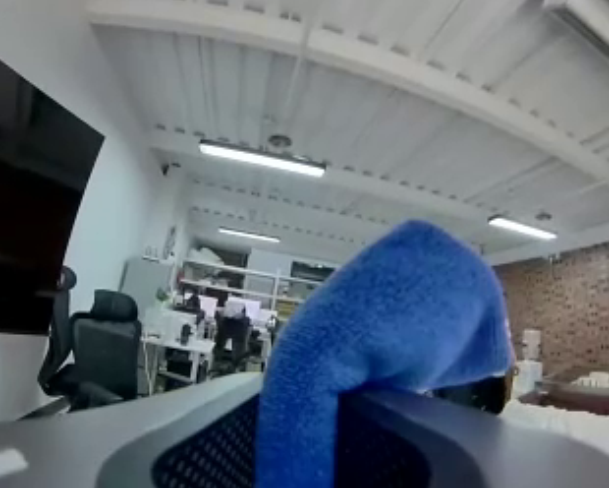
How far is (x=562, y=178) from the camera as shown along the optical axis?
251.7 centimetres

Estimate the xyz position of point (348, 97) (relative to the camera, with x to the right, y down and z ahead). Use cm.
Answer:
(35.2, -115.5, 218.3)

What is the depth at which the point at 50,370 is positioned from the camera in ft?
4.702

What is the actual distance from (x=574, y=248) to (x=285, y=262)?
4.166 m

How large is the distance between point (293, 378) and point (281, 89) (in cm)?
248.4

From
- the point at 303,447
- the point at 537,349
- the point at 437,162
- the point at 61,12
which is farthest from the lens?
the point at 537,349

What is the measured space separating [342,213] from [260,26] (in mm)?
3077

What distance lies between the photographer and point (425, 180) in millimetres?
3215

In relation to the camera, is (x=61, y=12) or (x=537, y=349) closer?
(x=61, y=12)

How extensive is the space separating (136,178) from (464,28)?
3.211 m

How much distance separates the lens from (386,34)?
1.559 m

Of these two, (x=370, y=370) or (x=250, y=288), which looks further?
(x=250, y=288)

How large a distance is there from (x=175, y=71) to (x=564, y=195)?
167.62 inches

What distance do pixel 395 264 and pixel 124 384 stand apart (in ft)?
6.388

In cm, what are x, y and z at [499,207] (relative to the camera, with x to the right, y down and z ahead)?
(258.1, -46.4, 350.5)

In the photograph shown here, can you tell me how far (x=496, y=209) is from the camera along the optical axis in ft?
11.773

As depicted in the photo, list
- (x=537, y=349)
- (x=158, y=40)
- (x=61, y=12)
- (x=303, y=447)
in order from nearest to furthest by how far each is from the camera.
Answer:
1. (x=303, y=447)
2. (x=61, y=12)
3. (x=158, y=40)
4. (x=537, y=349)

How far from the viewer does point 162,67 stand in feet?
6.740

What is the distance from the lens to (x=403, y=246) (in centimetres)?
9.5

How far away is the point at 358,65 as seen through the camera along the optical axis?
162.5cm

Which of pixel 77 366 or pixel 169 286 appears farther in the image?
pixel 169 286

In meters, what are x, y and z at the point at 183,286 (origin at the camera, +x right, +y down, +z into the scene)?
(-1.908, 0.678, 4.488)

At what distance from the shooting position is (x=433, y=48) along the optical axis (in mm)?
1581
